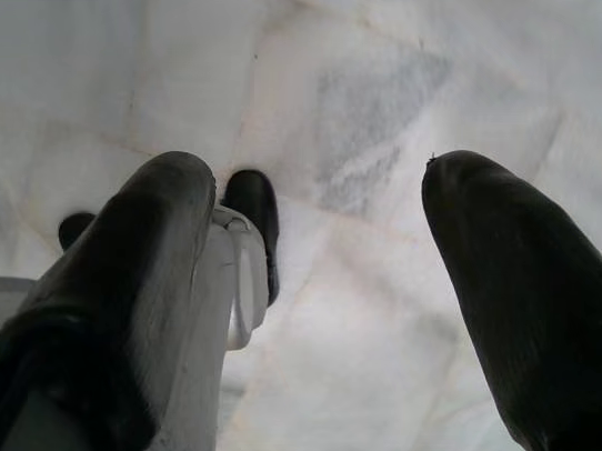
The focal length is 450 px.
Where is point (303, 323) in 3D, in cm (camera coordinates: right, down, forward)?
(0.3, 14.5, 65.1)

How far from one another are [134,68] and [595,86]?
63.0 centimetres

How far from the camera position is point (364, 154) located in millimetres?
607

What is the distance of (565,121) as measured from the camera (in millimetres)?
608

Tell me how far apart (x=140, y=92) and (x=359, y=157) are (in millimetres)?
304

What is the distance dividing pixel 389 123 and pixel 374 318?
0.282m

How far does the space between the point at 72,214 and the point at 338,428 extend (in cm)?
50.5

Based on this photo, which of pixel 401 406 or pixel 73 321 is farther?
pixel 401 406

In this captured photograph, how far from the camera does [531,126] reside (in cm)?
60.8

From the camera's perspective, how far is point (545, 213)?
0.235 feet

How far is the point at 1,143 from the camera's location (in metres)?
0.591

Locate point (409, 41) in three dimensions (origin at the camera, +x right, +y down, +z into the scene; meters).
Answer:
(0.143, -0.245, 0.580)

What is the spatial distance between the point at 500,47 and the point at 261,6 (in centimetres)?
32.4

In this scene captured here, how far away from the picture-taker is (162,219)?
0.081 meters

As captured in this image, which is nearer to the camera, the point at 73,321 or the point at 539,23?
the point at 73,321

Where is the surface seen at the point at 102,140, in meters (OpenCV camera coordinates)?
(-0.267, -0.114, 0.592)

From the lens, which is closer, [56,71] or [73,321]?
[73,321]

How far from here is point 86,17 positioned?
56.5 centimetres

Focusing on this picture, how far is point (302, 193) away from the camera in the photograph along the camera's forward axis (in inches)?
24.21

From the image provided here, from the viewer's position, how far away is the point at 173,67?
0.577 m

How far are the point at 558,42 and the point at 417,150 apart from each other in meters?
0.239
